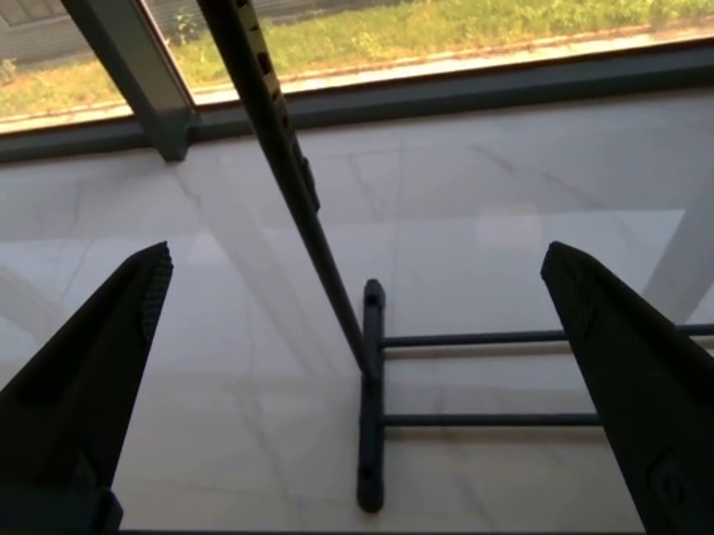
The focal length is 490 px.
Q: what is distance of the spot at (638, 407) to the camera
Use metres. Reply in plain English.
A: The camera sees the spot at (638, 407) at a depth of 0.17 m.
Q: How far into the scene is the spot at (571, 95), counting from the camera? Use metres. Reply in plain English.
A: The spot at (571, 95) is at a depth of 0.98 m.
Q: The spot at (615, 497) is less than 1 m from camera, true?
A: yes
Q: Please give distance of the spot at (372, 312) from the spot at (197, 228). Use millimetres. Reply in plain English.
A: The distance from the spot at (372, 312) to the spot at (197, 228) is 415 mm.
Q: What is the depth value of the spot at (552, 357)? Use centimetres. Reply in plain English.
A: The spot at (552, 357) is at a depth of 73 cm.
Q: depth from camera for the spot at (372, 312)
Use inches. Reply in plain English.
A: From the lens, the spot at (372, 312) is about 31 in away.
